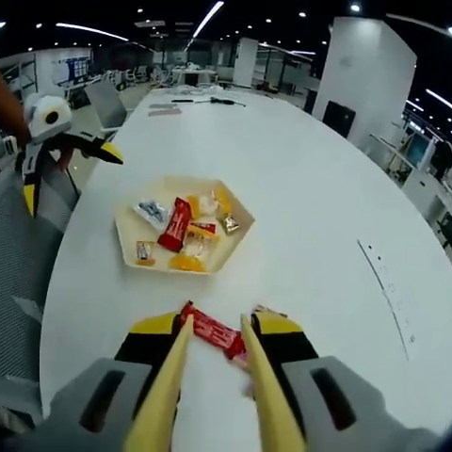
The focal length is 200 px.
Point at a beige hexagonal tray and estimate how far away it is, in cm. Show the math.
Pixel: (133, 228)
Opposite edges: (115, 220), (249, 229)
Size in the image = sqrt((249 - 115)^2 + (229 - 220)^2) = 134 px
Actual size: about 21.1 cm
Depth = focal length * actual size / size in the image = 200 * 21.1 / 134 = 31.5 cm
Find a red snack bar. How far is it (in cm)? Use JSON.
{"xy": [173, 237], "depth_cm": 27.9}
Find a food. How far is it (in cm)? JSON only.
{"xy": [146, 259], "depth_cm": 25.9}
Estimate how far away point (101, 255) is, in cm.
26.5
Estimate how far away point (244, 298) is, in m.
0.25
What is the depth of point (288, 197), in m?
0.41
